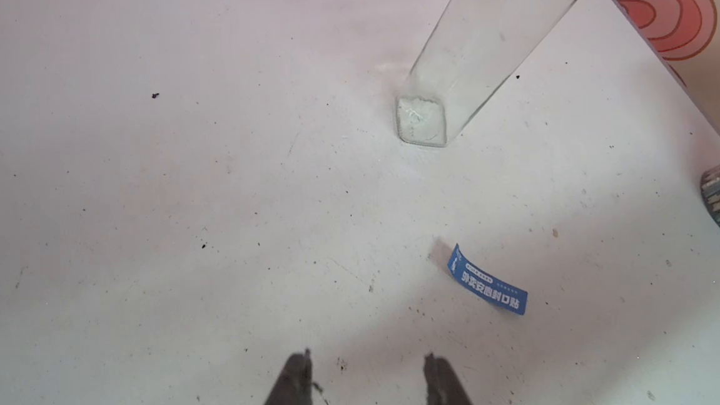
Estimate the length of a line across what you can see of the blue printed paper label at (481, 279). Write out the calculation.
True size ≈ 7.0 cm
Endpoints: (450, 258), (525, 309)
Apparent size = √((525 - 450)² + (309 - 258)²) = 91 px
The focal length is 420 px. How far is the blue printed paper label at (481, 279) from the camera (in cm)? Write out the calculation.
Depth = focal length · true size / apparent size = 420 · 7.0 / 91 = 32.3 cm
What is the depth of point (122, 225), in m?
0.29
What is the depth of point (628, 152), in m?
0.47
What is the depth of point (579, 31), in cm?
54.4
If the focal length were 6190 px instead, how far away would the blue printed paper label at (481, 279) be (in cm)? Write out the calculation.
Depth = focal length · true size / apparent size = 6190 · 7.0 / 91 = 476.2 cm
